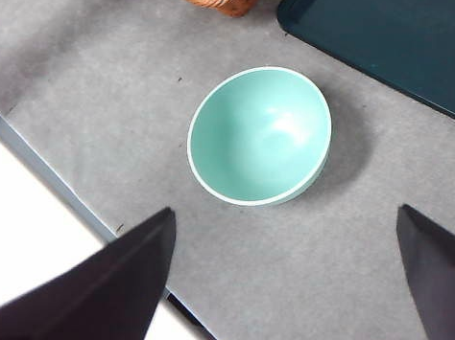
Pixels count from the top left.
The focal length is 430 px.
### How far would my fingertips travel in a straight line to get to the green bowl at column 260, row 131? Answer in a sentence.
The Euclidean distance from the gripper fingertips to the green bowl at column 260, row 131 is 0.276 m.

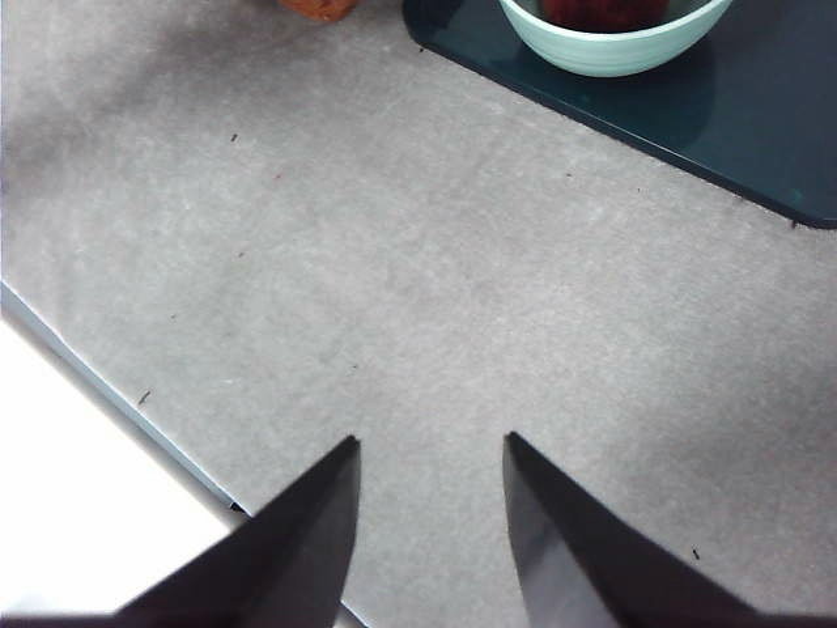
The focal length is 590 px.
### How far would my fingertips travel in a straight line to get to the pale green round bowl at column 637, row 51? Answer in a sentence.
The Euclidean distance from the gripper fingertips to the pale green round bowl at column 637, row 51 is 0.209 m.

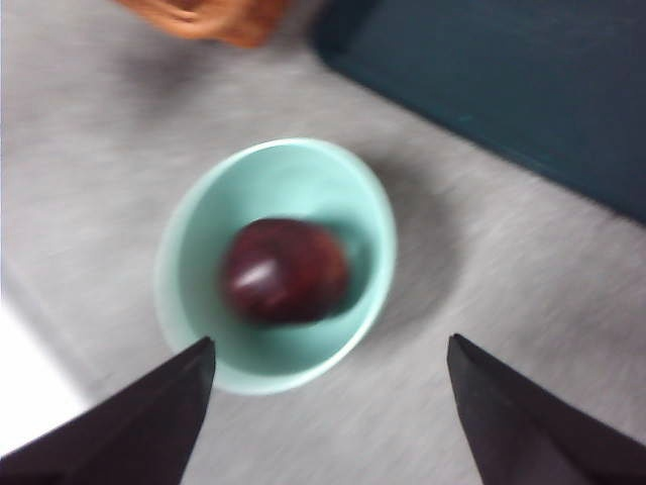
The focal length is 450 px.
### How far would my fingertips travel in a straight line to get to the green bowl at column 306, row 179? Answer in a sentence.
The Euclidean distance from the gripper fingertips to the green bowl at column 306, row 179 is 0.144 m.

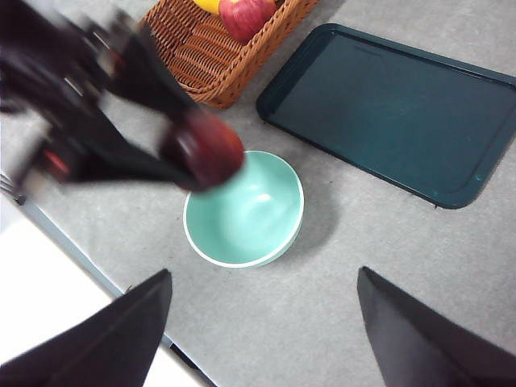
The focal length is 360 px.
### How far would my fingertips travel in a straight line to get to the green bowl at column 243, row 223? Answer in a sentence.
The Euclidean distance from the gripper fingertips to the green bowl at column 243, row 223 is 0.271 m.

